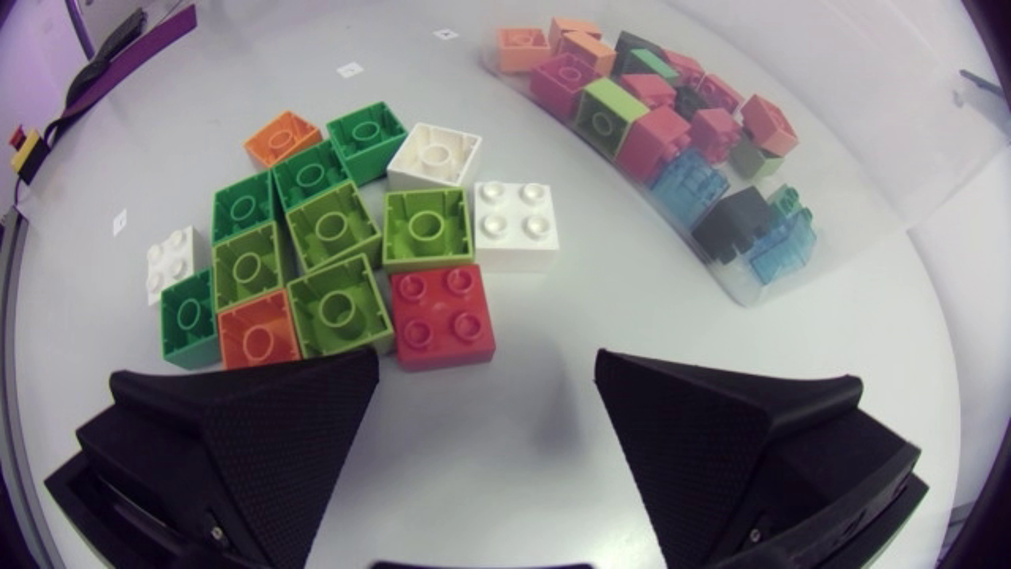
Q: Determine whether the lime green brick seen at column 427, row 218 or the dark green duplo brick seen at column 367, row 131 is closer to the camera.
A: the lime green brick
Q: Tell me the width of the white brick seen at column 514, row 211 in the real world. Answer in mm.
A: 30 millimeters
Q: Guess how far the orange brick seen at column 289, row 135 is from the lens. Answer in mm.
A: 149 millimeters
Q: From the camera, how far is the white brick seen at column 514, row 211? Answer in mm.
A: 138 millimeters
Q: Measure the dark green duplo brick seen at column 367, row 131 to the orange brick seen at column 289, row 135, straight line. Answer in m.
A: 0.041 meters
